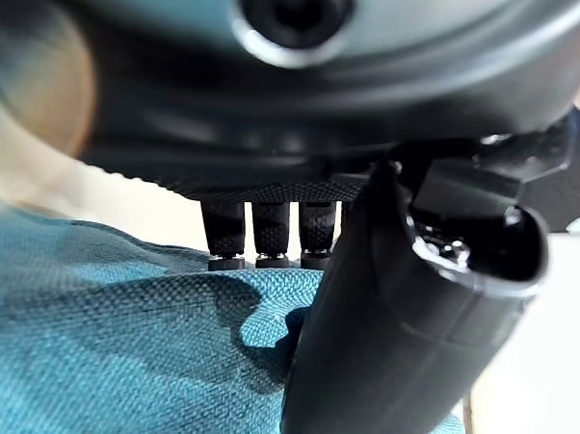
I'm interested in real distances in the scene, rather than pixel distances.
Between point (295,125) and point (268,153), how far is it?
1.0 centimetres
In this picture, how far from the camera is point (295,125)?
6.6 centimetres
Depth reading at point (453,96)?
6.1 centimetres
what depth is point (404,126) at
6.6 centimetres
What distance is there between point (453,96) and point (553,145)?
3.3 centimetres
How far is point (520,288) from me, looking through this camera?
6.2 centimetres
